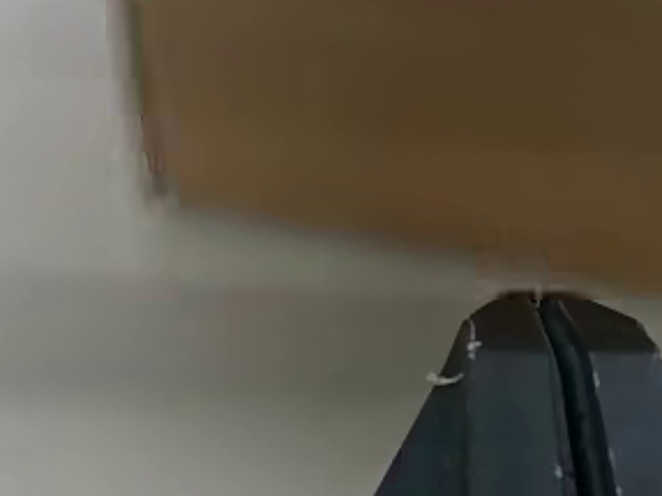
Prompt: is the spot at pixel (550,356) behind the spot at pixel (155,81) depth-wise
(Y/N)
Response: N

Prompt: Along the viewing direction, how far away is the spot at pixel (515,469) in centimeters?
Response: 6.1 centimetres

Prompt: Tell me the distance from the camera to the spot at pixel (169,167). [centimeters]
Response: 14.2 centimetres

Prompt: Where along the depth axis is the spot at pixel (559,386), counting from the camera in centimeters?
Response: 6.8 centimetres

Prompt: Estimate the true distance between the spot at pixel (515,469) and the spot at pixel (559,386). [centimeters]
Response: 1.0 centimetres

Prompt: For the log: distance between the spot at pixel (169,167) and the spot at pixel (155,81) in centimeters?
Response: 1.8 centimetres

